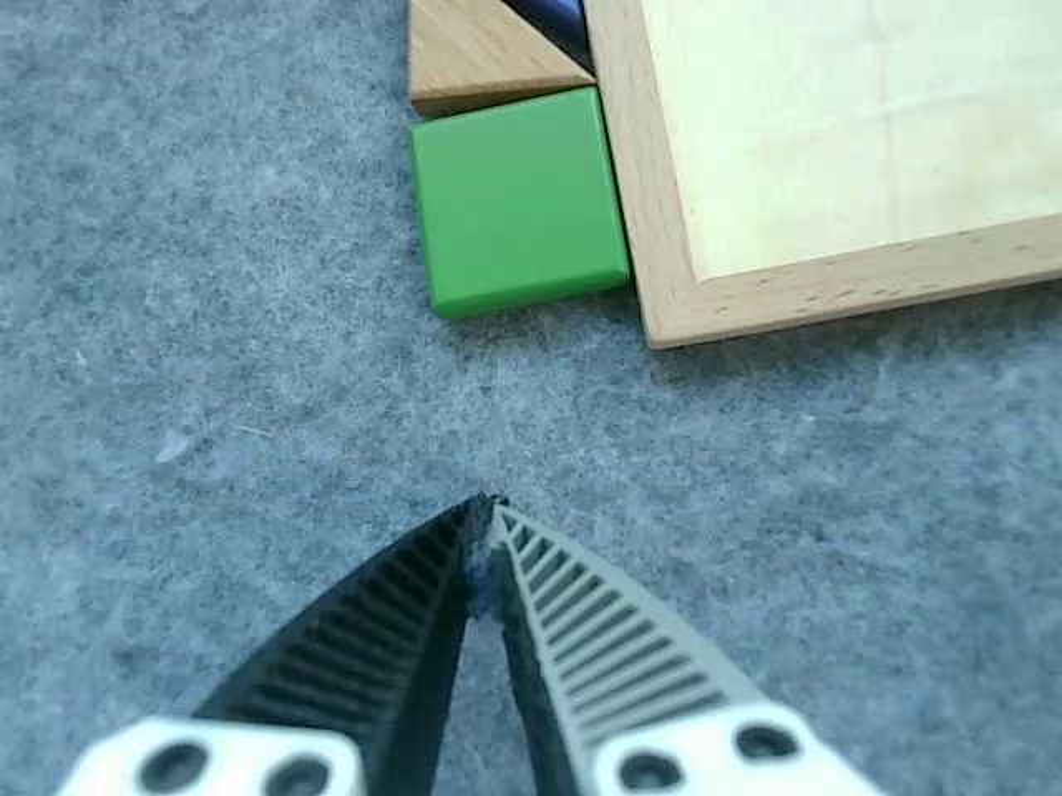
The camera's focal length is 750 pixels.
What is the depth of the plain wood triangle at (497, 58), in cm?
13.3
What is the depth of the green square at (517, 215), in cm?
13.2
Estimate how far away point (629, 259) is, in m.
0.129
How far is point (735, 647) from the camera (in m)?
0.126
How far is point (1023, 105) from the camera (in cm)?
12.6
